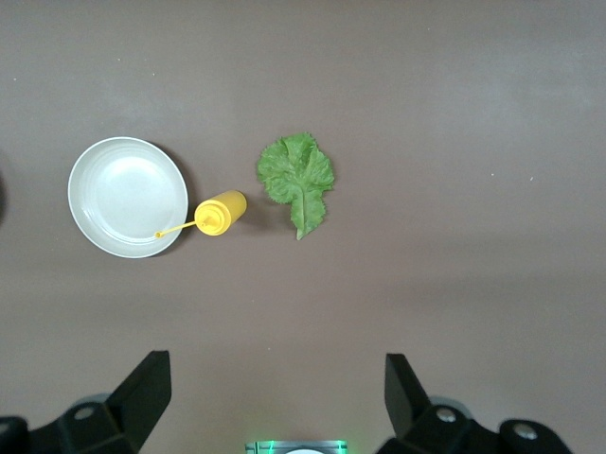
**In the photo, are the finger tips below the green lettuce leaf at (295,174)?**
yes

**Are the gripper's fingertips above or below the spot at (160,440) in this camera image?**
above

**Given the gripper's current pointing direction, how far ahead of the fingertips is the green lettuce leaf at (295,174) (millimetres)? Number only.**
439

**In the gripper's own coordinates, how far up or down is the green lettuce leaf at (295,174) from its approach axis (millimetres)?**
97 up

